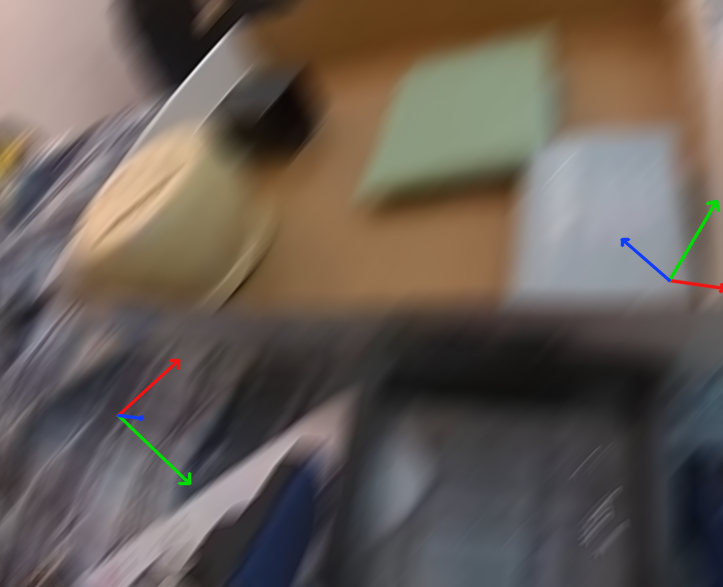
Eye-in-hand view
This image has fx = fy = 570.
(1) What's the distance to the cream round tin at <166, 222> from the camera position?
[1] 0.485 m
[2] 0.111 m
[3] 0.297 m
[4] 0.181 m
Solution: 4
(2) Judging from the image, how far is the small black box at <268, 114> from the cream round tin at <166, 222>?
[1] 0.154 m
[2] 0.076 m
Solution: 2
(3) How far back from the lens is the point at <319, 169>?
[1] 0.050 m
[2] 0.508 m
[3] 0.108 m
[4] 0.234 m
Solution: 4
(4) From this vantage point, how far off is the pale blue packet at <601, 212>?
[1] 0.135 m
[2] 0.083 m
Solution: 1
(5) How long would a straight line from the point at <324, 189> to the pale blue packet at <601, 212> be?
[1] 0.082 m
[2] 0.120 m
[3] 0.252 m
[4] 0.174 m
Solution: 2
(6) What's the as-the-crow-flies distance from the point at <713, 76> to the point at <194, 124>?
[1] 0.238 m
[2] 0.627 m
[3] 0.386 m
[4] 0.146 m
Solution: 1
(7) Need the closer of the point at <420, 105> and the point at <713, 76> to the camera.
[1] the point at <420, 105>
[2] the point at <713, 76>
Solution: 2
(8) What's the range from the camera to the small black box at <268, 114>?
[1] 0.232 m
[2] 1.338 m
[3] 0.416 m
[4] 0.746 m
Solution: 1
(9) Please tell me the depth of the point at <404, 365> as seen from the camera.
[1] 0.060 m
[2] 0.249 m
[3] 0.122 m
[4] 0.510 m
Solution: 3
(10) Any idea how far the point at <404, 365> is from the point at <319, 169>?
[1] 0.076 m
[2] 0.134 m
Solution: 2
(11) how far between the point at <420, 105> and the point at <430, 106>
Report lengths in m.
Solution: 0.005 m
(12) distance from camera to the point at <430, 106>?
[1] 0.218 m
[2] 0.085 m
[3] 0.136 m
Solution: 1
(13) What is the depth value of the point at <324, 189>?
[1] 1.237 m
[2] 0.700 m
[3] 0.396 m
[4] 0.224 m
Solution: 4
